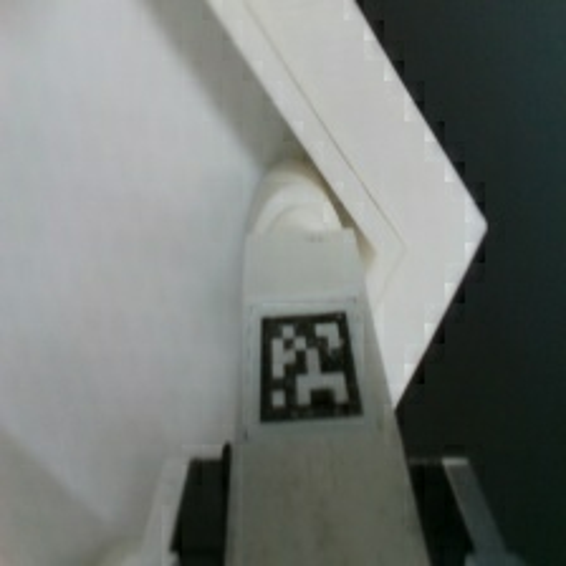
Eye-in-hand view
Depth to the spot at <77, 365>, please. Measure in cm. 16 cm
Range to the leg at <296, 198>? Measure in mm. 125 mm
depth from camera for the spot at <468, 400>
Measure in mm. 178 mm
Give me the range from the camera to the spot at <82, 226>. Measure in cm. 15 cm
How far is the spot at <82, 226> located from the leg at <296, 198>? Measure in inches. 3 in
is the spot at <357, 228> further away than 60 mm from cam Yes
